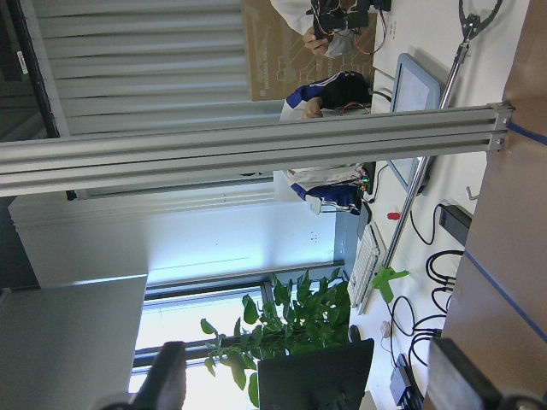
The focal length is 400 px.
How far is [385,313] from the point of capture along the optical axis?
1316 millimetres

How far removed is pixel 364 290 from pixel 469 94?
33.66 inches

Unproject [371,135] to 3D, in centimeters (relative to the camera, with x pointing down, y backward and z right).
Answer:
(-9.3, -53.2, 12.8)

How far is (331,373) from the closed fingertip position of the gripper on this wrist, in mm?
1024

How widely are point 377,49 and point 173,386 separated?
120.0cm

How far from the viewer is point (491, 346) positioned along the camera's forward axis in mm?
657

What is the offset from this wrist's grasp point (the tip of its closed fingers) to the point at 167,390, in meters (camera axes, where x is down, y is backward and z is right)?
(0.000, 0.038, -0.045)

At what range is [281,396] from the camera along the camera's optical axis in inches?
43.16

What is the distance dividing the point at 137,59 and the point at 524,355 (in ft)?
10.639

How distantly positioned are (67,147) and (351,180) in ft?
4.417

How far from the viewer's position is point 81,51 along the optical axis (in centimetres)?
305.2

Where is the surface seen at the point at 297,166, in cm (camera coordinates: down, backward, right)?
(-5.2, -53.9, 3.1)

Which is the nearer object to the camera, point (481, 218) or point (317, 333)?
point (481, 218)

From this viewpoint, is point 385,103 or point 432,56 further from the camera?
point 385,103

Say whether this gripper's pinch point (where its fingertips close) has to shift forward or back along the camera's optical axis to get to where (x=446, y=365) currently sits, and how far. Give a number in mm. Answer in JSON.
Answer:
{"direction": "back", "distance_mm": 31}

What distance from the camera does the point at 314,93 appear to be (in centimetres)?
155.2

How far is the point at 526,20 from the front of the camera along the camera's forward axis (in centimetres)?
50.8

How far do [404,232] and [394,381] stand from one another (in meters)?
0.496

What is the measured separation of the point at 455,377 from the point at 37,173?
0.511 meters

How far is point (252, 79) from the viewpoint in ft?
9.389

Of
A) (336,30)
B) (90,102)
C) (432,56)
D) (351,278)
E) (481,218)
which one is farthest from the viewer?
(90,102)

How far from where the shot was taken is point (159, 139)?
19.41 inches

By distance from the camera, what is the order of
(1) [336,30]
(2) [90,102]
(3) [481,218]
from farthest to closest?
(2) [90,102]
(1) [336,30]
(3) [481,218]

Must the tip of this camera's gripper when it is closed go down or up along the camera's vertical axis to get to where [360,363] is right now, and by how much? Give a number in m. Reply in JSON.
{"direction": "down", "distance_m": 0.379}

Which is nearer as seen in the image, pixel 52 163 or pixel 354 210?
pixel 52 163

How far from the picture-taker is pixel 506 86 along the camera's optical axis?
0.551 meters

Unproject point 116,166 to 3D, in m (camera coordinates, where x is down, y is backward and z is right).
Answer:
(-0.049, -0.496, -0.198)
